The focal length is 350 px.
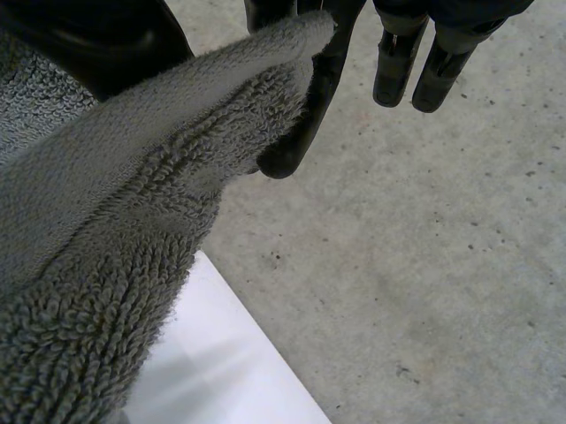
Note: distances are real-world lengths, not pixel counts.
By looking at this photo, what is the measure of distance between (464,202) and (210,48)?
436 mm

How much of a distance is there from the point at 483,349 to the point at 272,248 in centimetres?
27.1

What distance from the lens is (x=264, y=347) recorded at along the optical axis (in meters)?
0.424

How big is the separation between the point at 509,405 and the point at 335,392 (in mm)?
186

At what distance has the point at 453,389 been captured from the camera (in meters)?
0.386

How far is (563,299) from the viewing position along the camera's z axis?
37.0 cm

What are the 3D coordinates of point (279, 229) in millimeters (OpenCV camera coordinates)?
(-1, 27, 472)

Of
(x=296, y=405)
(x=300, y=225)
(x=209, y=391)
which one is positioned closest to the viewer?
(x=209, y=391)

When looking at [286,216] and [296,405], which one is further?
[286,216]

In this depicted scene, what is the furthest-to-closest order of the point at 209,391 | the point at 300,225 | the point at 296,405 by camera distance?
the point at 300,225 → the point at 296,405 → the point at 209,391

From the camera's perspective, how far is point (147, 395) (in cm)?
23.6

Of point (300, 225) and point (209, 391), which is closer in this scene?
point (209, 391)

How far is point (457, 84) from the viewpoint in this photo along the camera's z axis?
435 mm

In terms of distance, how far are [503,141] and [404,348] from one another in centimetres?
27.1

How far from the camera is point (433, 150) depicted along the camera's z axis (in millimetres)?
431

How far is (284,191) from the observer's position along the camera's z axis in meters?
0.478

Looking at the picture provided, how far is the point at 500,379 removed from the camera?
375mm

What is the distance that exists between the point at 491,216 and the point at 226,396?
345 mm

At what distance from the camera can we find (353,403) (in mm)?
413

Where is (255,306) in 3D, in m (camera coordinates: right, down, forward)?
(-0.033, 0.130, 0.465)

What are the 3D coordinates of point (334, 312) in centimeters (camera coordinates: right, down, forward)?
(6.8, 12.9, 43.5)

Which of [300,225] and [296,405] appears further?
[300,225]

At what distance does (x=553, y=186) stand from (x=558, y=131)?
0.215 ft
